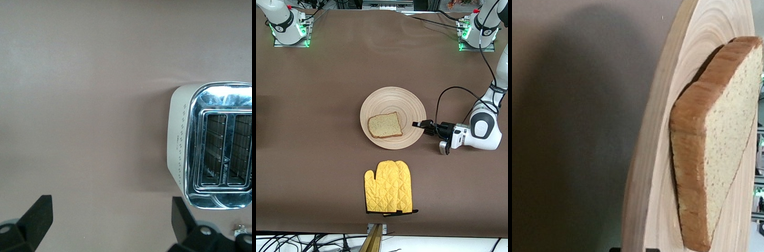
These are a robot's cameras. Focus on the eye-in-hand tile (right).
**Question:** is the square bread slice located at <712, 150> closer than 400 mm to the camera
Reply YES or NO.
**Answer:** YES

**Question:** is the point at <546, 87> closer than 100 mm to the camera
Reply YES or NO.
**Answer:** NO

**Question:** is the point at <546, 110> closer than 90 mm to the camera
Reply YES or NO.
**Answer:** NO

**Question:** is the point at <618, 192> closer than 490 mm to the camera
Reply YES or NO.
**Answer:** YES

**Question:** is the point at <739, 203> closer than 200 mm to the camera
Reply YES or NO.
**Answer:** NO

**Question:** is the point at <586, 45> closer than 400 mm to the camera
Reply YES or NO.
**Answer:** YES

